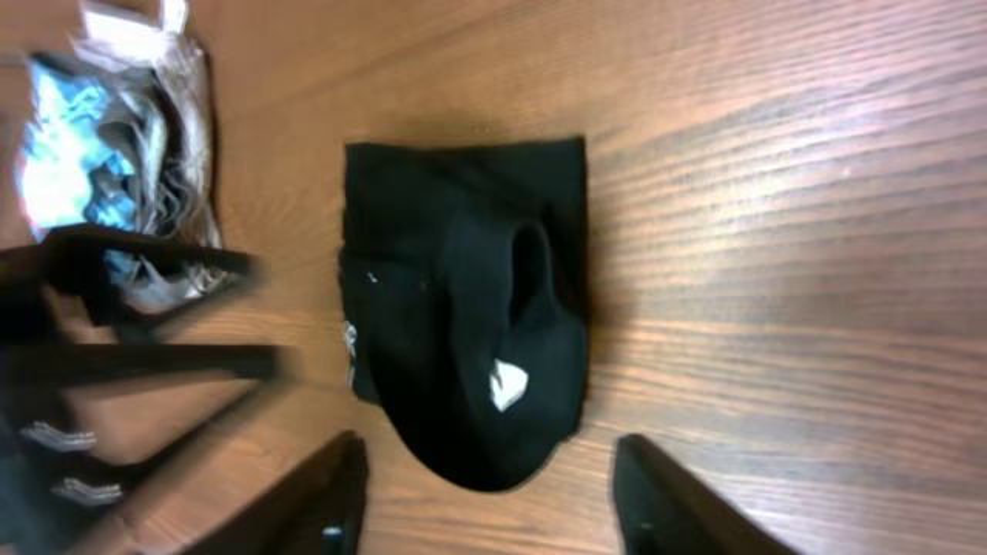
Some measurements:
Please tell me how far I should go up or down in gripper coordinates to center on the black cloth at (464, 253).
4.6 cm down.
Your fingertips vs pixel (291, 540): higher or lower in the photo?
Higher.
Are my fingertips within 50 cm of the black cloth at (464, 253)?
Yes.
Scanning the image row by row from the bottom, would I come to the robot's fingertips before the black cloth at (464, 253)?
Yes.
